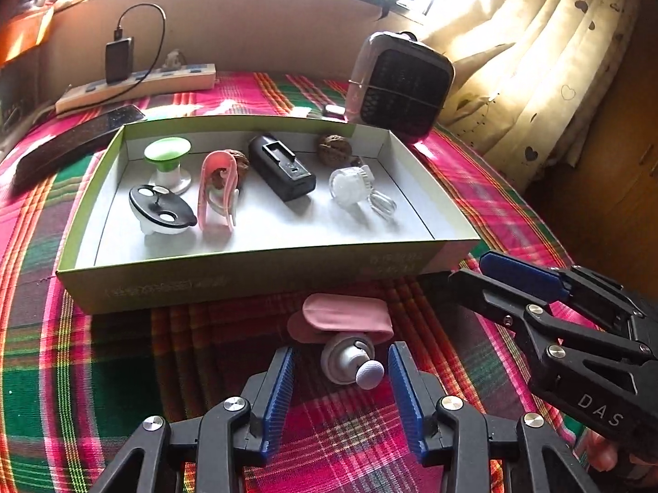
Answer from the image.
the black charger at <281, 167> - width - 1 inch
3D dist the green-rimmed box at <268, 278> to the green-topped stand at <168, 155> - 4 inches
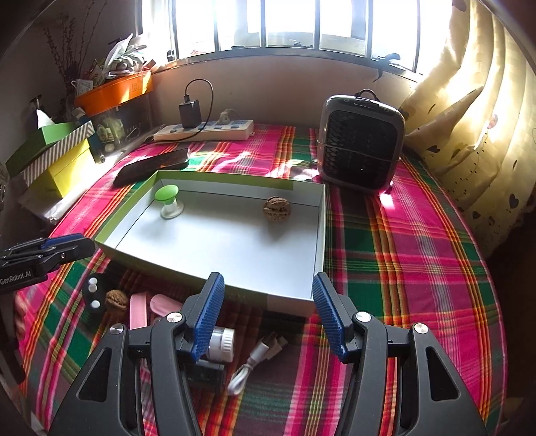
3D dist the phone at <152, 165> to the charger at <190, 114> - 7 inches
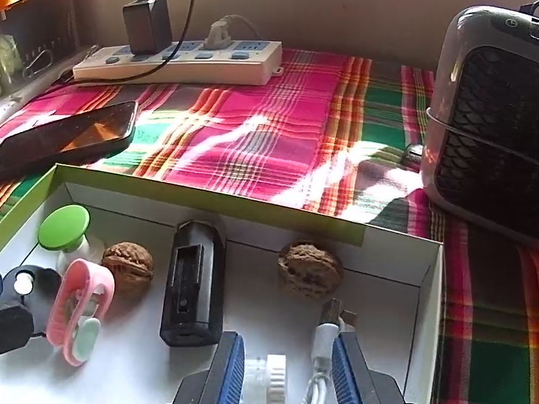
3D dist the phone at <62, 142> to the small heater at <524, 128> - 14 inches
